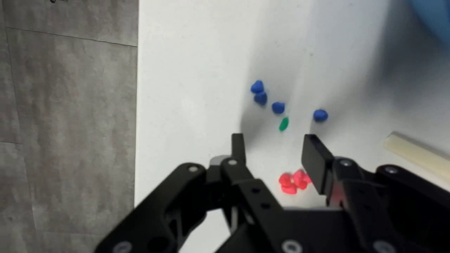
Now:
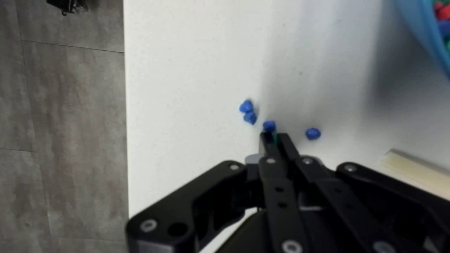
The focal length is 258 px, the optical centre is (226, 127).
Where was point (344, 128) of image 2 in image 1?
[350, 111]
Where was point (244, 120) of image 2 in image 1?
[254, 101]
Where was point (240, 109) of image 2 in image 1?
[251, 90]
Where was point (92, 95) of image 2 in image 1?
[81, 85]
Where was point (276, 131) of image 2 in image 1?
[285, 113]
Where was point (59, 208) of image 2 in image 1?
[45, 201]
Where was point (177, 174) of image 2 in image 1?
[185, 154]
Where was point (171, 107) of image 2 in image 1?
[183, 86]
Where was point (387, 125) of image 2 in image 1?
[391, 108]
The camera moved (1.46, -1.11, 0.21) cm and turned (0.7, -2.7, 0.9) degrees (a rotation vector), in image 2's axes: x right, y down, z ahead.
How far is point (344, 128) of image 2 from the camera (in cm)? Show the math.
Same point in image 1: (350, 111)
Lens distortion: small
Without the rotation = (350, 111) rotated by (-0.7, 2.7, -0.9) degrees = (365, 112)
Shift in x = 365 − 344 = 21 px
Pixels from centre = 365 − 226 = 139 px
Depth = (focal length × move right − pixels from centre × move ahead) ÷ shift = (258 × 1.46 − 139 × 0.21) ÷ 21 = (376.68 − 29.19) ÷ 21 = 347.49 ÷ 21 = 16.5 cm
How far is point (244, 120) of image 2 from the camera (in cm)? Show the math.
Same point in image 1: (254, 101)
Lens distortion: small
Without the rotation = (254, 101) rotated by (-0.7, 2.7, -0.9) degrees = (266, 103)
Shift in x = 266 − 244 = 22 px
Pixels from centre = 266 − 226 = 40 px
Depth = (focal length × move right − pixels from centre × move ahead) ÷ shift = (258 × 1.46 − 40 × 0.21) ÷ 22 = (376.68 − 8.4) ÷ 22 = 368.28 ÷ 22 = 16.7 cm
